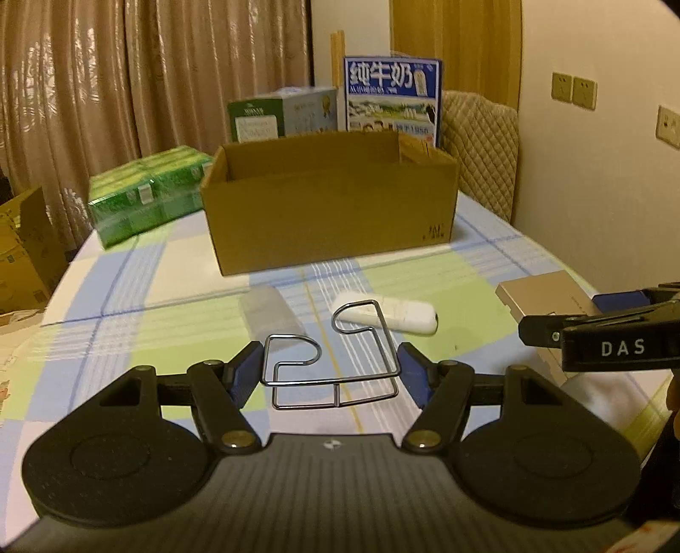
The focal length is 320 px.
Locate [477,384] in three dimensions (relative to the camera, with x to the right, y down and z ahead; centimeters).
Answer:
(4.5, 3.5, 8.7)

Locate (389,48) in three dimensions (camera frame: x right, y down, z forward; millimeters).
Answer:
(147, -570, 659)

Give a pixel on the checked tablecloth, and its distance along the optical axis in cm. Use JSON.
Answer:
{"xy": [127, 280], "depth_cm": 40.5}

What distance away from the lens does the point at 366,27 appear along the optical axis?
2.364 feet

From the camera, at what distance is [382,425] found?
9.14 inches

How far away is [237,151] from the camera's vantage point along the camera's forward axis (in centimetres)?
50.4

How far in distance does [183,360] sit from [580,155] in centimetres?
104.8

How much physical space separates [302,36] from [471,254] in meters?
1.36

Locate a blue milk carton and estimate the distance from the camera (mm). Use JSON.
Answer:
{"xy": [390, 98], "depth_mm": 627}

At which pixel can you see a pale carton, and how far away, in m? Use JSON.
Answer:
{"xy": [280, 112], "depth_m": 0.507}

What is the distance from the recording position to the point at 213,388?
0.08 metres

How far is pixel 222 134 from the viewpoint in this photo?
4.439 feet

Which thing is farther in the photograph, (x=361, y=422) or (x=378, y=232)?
(x=378, y=232)

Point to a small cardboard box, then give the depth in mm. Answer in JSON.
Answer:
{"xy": [544, 293], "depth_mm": 193}

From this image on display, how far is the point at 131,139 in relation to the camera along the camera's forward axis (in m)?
1.20

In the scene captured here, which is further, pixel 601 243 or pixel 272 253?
pixel 601 243

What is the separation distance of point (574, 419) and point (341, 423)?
0.681 feet

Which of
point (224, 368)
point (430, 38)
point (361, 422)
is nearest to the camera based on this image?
point (224, 368)

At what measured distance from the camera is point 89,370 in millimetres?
266

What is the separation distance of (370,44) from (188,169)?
0.63m

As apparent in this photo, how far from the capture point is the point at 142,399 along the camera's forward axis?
68 millimetres
